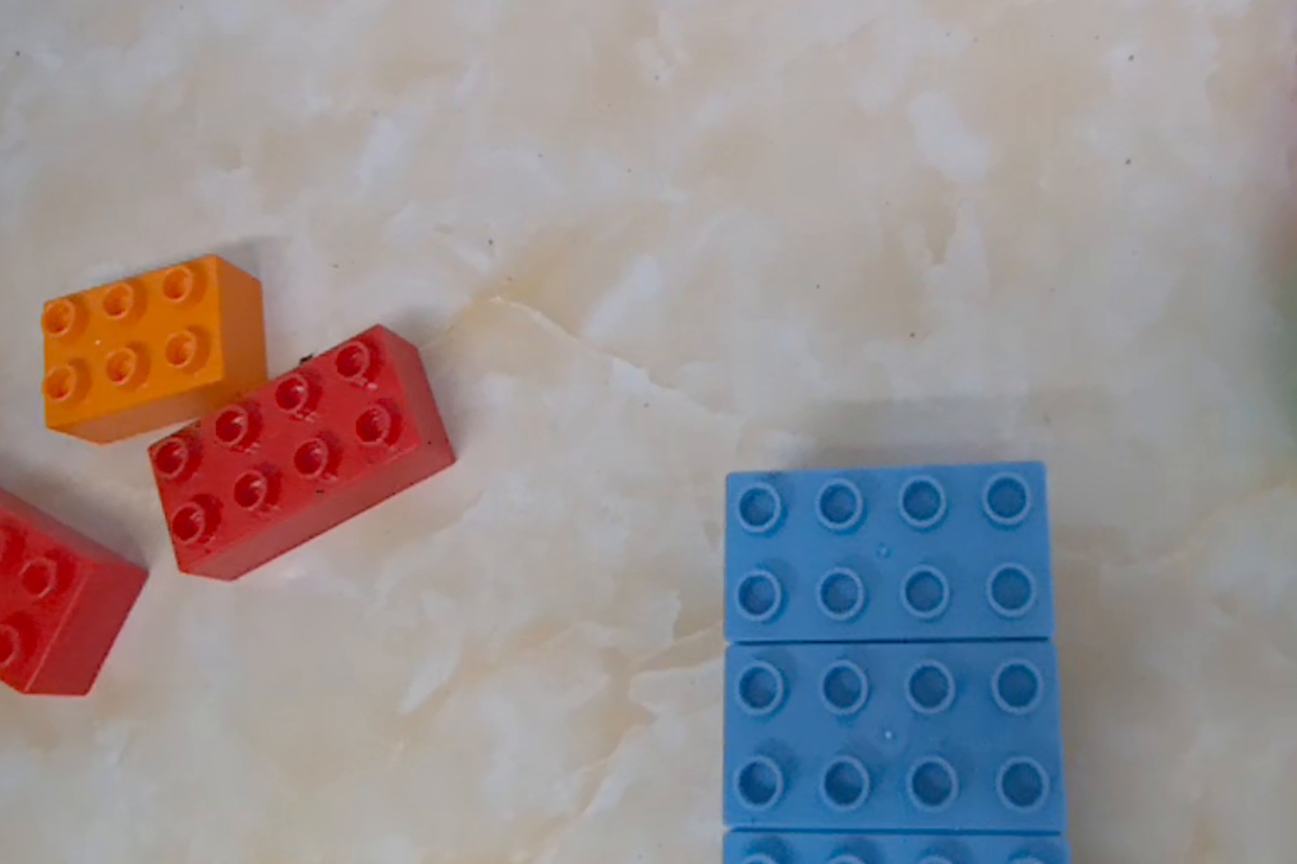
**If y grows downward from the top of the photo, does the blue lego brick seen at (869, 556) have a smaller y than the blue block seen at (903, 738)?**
Yes

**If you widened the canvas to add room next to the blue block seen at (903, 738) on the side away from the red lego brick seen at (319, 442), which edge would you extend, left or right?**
Right

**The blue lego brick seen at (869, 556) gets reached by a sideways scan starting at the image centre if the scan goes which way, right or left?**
Right

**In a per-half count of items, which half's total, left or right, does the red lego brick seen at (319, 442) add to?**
Left

